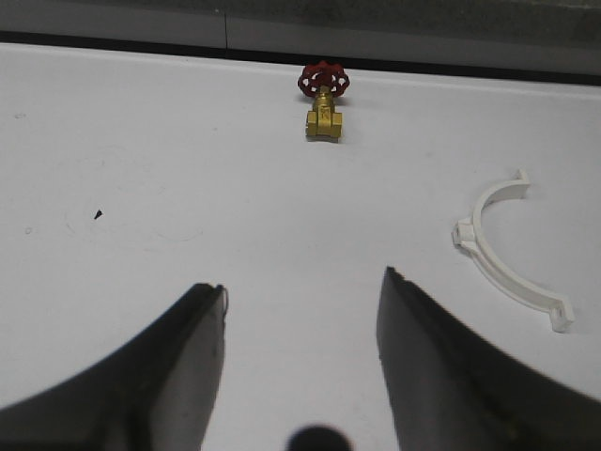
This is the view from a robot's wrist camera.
1. Which is farther away in this picture, the spot at (510, 285) or the spot at (314, 77)?
[A] the spot at (510, 285)
[B] the spot at (314, 77)
[B]
2. Which is farther away in this picture, the spot at (415, 303) or the spot at (15, 257)?
[A] the spot at (15, 257)
[B] the spot at (415, 303)
[A]
3. Which is farther away in this picture, the spot at (532, 49) or the spot at (225, 309)?
[A] the spot at (532, 49)
[B] the spot at (225, 309)
[A]
4. Quick sanity check: the spot at (297, 364) more than 20 centimeters out from the camera?
[A] Yes
[B] No
[A]
5. How far would I have to move to get from the spot at (532, 49) to the spot at (15, 257) in a straight line?
[A] 100.6 centimeters
[B] 184.1 centimeters
[C] 54.9 centimeters
[C]
